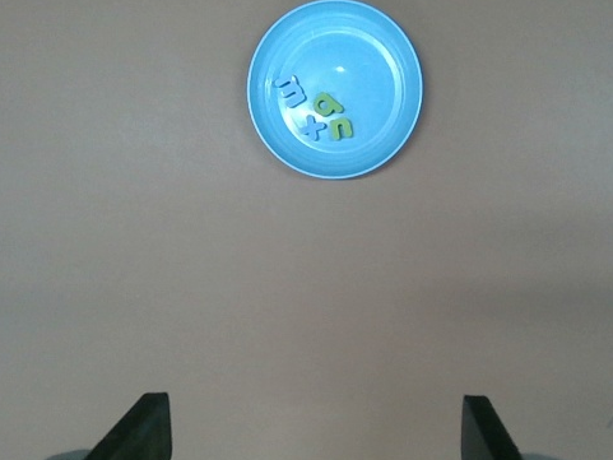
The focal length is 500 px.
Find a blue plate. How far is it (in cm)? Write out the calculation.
Position in the image: (335, 74)
Endpoints: (247, 88), (422, 88)
Size in pixels = 422 - 247 = 175 px
Actual size ≈ 20.0 cm
Depth = focal length · actual size / size in pixels = 500 · 20.0 / 175 = 57.1 cm
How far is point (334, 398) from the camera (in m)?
0.630
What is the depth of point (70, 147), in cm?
60.9
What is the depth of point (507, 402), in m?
0.618
